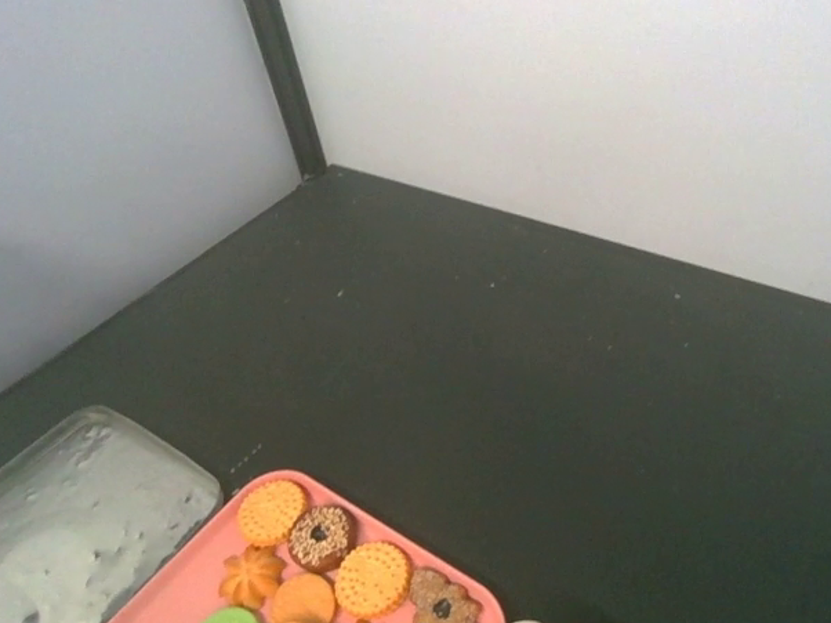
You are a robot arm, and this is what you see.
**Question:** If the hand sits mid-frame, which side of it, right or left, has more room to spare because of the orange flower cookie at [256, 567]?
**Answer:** right

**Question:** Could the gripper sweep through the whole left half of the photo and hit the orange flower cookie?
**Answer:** yes

